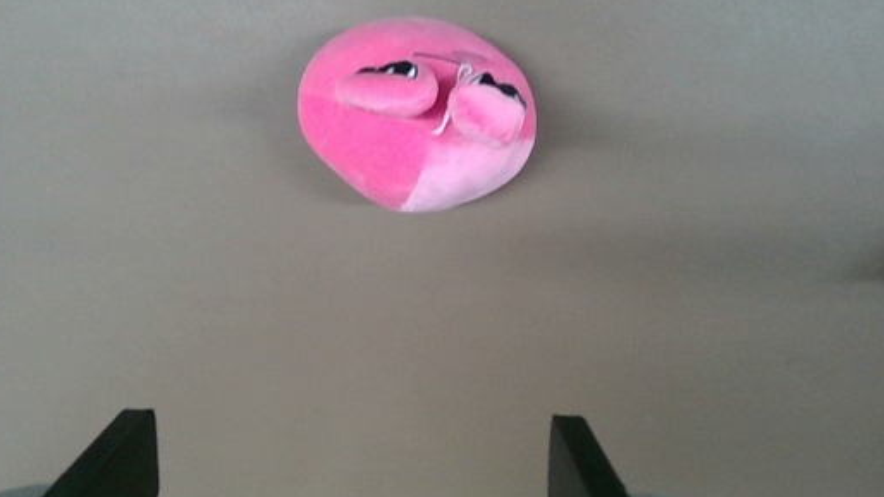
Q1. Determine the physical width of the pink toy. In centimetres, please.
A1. 16.2 cm

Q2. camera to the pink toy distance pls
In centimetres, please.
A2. 41.1 cm

